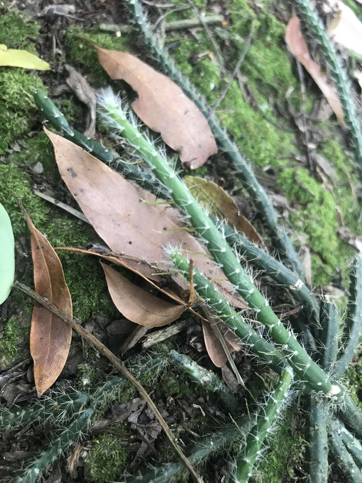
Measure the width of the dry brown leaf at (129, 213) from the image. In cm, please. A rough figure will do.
3 cm.
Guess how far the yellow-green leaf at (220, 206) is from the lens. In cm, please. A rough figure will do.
22 cm.
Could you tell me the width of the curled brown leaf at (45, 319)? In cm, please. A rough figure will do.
2 cm.
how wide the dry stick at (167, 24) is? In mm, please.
5 mm.
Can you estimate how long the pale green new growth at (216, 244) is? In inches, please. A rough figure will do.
6 in.
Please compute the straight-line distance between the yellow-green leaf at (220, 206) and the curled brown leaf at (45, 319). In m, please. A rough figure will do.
0.11 m.
